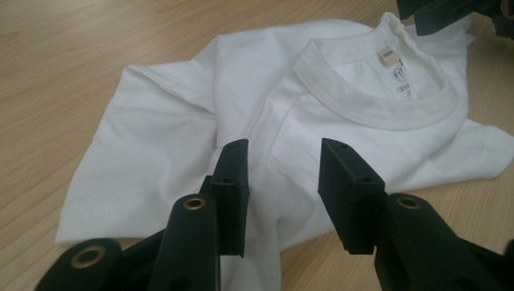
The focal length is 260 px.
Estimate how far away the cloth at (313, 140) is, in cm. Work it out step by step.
True size ≈ 31.0 cm
Opposite edges: (59, 226), (466, 89)
Size in pixels = √((466 - 59)² + (226 - 89)²) = 429 px
Depth = focal length · true size / size in pixels = 260 · 31.0 / 429 = 18.8 cm
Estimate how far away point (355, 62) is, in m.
0.214
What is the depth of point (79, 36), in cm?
23.0
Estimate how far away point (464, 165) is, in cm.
18.0
